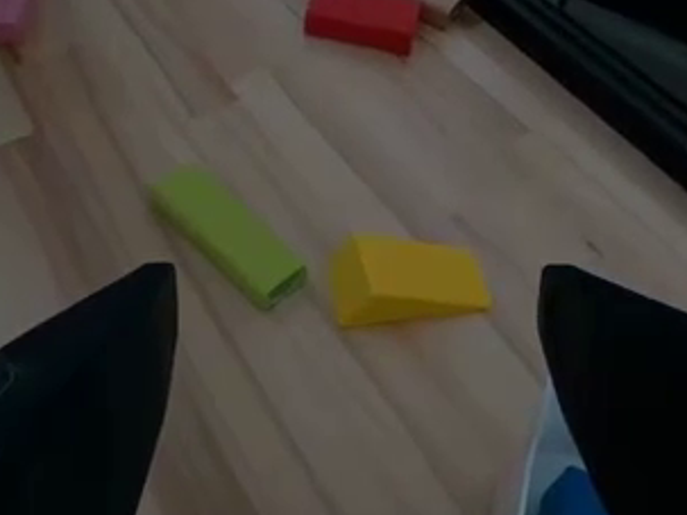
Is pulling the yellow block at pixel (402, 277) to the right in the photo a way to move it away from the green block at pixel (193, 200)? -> yes
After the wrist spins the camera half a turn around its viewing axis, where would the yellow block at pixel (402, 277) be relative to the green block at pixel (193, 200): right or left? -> left
